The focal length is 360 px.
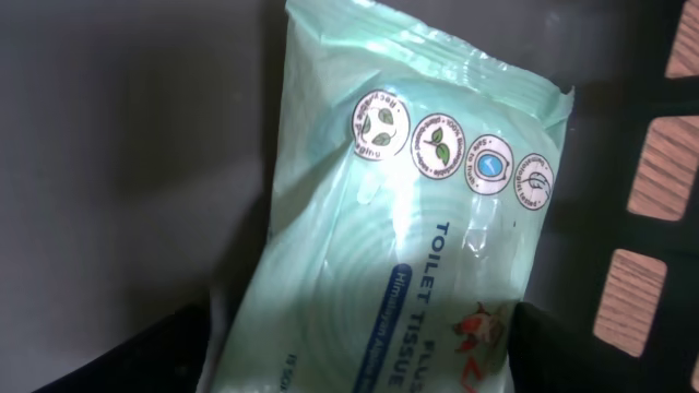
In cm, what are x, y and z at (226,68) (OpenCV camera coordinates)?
(-3.3, -3.4, 9.4)

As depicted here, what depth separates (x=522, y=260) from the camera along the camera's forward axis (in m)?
0.086

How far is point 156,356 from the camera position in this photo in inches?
2.83

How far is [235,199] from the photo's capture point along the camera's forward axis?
9.9 cm

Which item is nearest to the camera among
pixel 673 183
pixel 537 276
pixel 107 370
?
pixel 107 370

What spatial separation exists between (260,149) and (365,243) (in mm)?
43

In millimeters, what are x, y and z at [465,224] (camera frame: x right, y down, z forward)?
(26, 6, 79)

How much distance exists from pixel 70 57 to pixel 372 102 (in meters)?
0.077

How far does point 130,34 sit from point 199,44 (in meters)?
0.016

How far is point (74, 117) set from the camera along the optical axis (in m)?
0.089

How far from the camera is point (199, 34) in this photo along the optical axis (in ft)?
0.300

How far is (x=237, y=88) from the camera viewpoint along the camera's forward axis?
3.74 inches

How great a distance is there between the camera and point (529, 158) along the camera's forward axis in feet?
0.274

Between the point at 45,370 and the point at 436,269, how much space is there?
0.107 m

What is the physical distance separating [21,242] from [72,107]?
1.48 inches

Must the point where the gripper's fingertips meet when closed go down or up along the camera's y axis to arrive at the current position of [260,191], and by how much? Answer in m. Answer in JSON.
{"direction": "up", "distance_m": 0.035}

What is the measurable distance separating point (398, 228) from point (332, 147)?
0.022m

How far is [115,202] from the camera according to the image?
9.4 cm

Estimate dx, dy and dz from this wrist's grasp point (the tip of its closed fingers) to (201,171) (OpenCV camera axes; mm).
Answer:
(-40, -41, 1)

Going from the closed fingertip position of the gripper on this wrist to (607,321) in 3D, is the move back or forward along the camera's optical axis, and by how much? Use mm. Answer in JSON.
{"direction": "forward", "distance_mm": 60}

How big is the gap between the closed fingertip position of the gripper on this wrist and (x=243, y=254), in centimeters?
3.5

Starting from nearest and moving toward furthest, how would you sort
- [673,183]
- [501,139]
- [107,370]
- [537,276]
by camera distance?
1. [107,370]
2. [501,139]
3. [537,276]
4. [673,183]

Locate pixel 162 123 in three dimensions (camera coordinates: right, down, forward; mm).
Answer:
(-50, -19, 93)

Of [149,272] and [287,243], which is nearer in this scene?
[287,243]

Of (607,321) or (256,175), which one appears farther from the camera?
(607,321)

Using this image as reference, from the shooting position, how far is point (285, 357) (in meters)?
0.078

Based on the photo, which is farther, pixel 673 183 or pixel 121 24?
pixel 673 183
